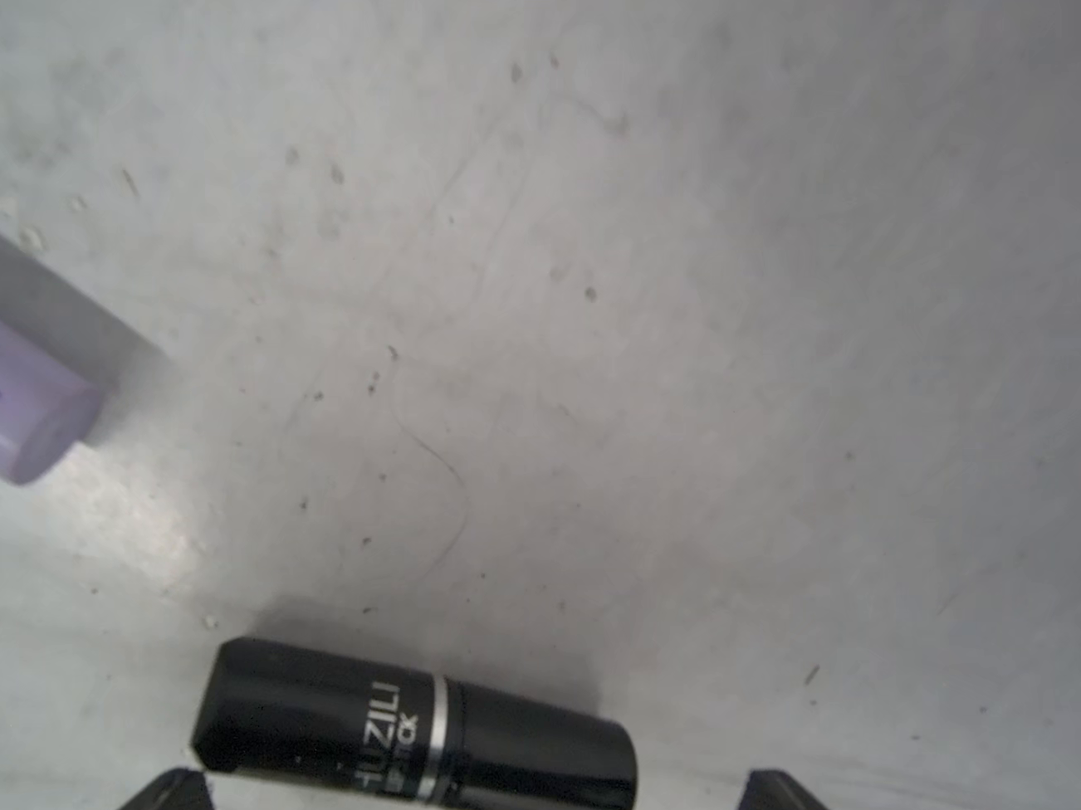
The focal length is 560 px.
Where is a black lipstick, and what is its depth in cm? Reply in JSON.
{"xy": [317, 719], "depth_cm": 8.8}
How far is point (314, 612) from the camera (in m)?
0.102
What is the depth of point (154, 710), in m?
0.103
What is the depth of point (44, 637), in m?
0.097
